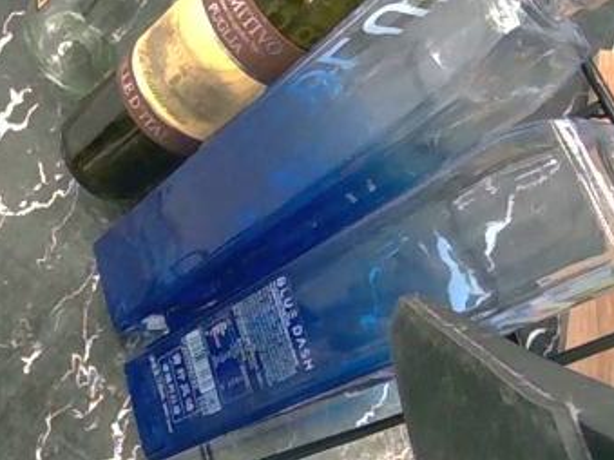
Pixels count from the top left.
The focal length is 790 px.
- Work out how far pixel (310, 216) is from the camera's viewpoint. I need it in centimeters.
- 34.8 centimeters or so.
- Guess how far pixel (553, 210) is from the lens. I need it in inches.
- It's roughly 10.5 inches from the lens.
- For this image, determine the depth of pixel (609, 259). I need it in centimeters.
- 25.9 centimeters or so.
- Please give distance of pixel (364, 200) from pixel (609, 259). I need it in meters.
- About 0.104 meters, straight-line.
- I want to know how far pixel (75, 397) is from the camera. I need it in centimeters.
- Close to 46.3 centimeters.
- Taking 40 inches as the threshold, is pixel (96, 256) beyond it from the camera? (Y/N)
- N
